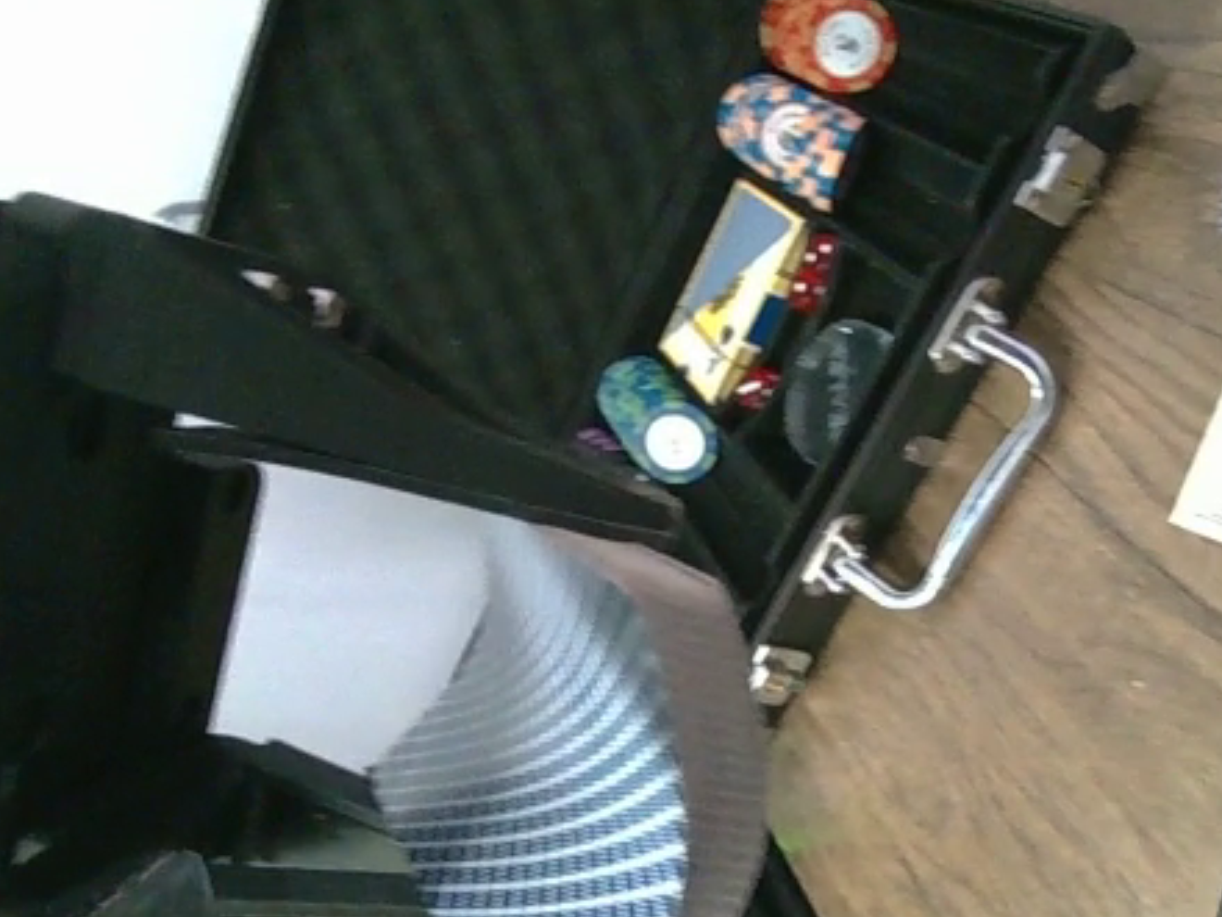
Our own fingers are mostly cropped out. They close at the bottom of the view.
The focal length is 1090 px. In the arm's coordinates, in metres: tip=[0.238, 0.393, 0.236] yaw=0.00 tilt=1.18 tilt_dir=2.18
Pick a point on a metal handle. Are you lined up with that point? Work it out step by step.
Metal handle: at (973, 334)
Going straight down, the gripper lands: right of the picture
Gap right in the picture ≈ -0.116 m
Gap up in the picture ≈ 0.198 m
Picture right, in the arm's axes = (cos(yaw), sin(yaw)) = (cos(0.00), sin(0.00)) = (1.000, 0.000)
Picture up, in the arm's axes = (-sin(yaw), cos(yaw)) = (0.000, 1.000)
Move = gap right × picture right + gap up × picture up = -0.116 × (1.000, 0.000) + 0.198 × (0.000, 1.000) = (-0.116, 0.198) m
New position = tip + move = (0.238, 0.393) + (-0.116, 0.198) = (0.122, 0.591) m
Distance to move = √((-0.116)² + 0.198²) = 0.229 m
Lined up (within 0.02 m)? 0.229 ≥ 0.02, so no
